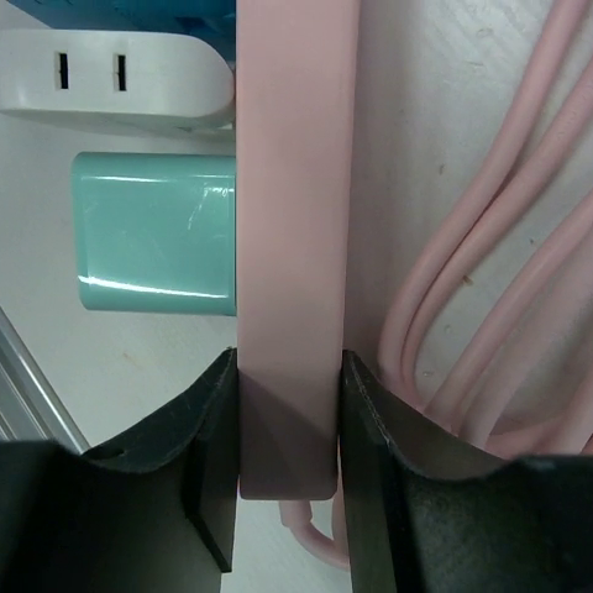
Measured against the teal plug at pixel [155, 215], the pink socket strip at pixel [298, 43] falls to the right in the image.
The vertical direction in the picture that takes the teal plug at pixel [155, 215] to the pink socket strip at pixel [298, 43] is up.
